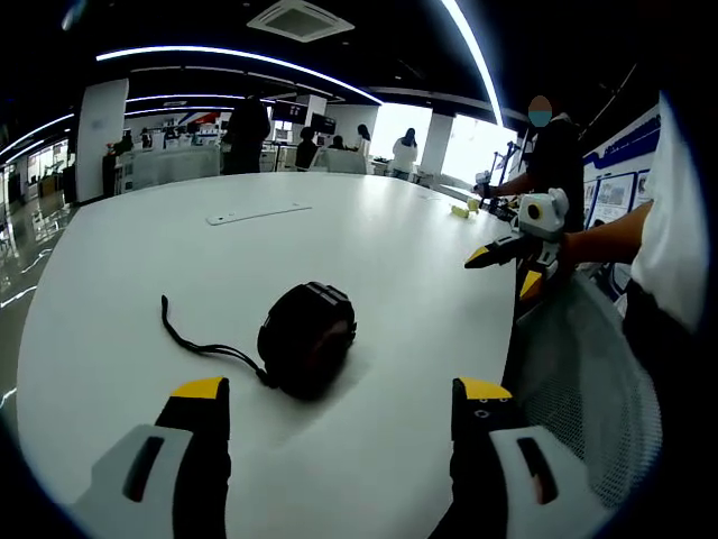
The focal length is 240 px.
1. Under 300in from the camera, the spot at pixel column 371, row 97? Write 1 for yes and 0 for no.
1
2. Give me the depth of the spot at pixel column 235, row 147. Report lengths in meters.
approx. 2.272m
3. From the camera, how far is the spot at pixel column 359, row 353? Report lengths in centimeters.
approx. 24.1cm
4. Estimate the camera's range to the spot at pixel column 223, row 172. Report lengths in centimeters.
approx. 252.5cm
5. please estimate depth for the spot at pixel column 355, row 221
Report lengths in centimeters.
approx. 62.1cm
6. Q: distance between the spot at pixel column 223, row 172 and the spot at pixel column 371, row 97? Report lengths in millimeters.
approx. 5060mm
